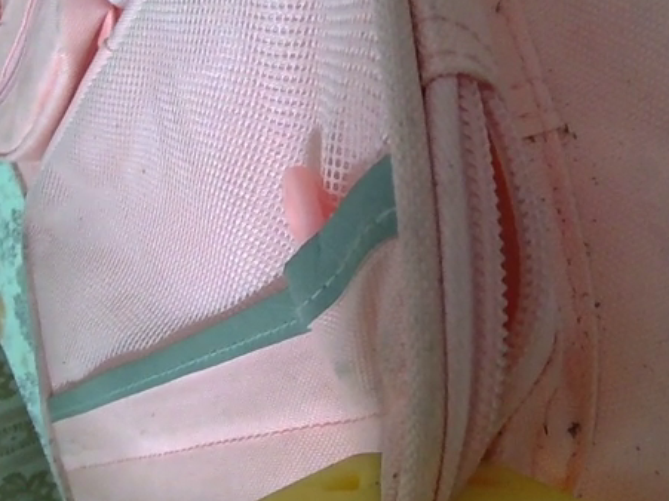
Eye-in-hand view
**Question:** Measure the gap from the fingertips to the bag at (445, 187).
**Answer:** 5 cm

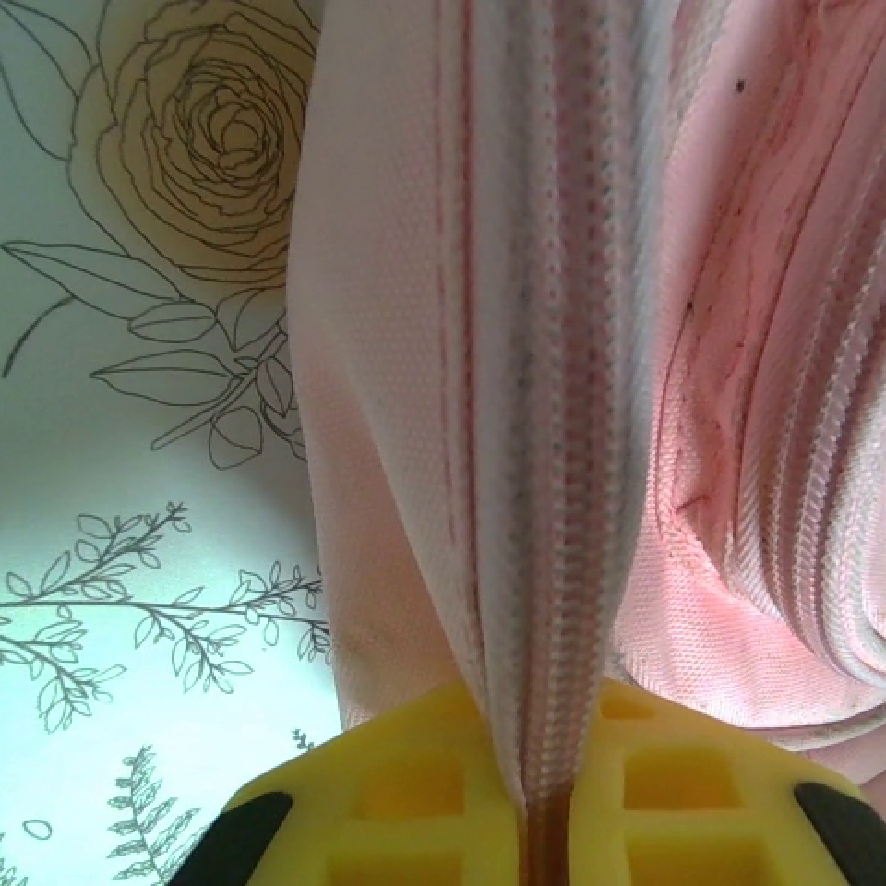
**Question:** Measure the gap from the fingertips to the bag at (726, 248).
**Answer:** 6 cm

